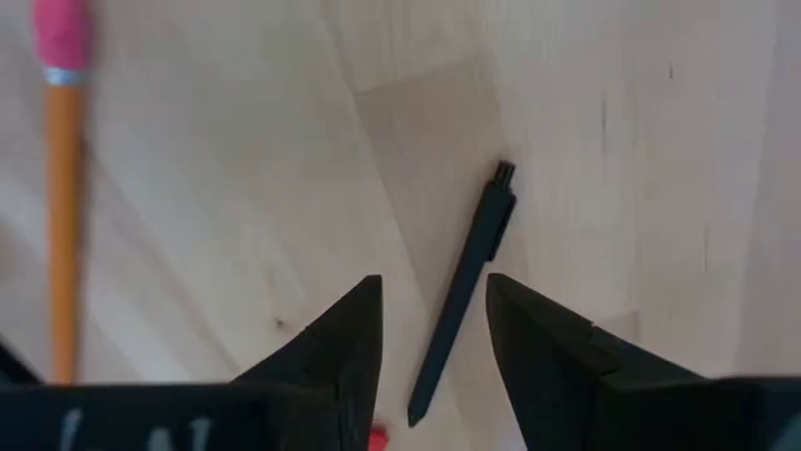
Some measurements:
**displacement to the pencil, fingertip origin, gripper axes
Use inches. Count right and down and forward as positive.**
-6, 0, 2

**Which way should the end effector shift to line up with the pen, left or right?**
right

